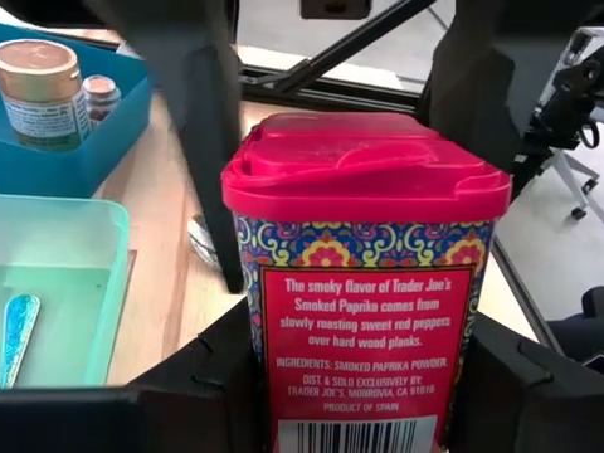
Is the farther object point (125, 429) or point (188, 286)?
point (188, 286)

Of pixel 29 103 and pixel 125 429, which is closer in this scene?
pixel 125 429

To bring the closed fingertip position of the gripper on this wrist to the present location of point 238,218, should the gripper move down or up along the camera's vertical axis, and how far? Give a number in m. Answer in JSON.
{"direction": "up", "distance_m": 0.021}

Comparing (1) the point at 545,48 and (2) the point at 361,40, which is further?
(2) the point at 361,40

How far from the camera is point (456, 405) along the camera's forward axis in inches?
3.13

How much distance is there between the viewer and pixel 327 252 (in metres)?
0.06

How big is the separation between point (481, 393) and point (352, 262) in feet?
0.12

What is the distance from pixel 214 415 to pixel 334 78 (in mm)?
614

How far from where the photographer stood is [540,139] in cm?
65.5

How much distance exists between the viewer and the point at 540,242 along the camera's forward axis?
1.81 m

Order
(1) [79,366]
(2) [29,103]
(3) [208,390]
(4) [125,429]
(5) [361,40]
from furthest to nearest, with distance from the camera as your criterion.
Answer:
(5) [361,40] → (2) [29,103] → (1) [79,366] → (3) [208,390] → (4) [125,429]

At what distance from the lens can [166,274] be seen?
34.0 cm

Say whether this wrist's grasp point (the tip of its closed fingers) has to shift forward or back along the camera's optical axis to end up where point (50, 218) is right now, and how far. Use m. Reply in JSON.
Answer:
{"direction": "forward", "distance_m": 0.190}

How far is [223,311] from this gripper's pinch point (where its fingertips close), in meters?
0.23

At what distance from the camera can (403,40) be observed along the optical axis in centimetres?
292.7

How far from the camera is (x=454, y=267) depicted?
6.2 cm

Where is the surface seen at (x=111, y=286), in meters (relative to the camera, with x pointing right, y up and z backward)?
(-0.117, -0.037, -0.252)

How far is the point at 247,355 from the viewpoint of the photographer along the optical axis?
7.0 cm

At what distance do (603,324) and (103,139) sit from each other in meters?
0.71

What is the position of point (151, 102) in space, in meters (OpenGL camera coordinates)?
(-0.187, 0.154, -0.511)

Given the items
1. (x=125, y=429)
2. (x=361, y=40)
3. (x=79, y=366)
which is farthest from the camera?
(x=361, y=40)

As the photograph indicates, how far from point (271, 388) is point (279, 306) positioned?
0.65 inches

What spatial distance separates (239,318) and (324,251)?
0.03 meters

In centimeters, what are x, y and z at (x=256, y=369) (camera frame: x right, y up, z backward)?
(-0.8, -2.6, -7.5)

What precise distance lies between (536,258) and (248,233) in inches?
76.96

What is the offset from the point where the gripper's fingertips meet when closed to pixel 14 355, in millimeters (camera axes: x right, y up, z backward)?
(-200, -64, -158)

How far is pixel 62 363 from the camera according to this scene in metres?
0.27
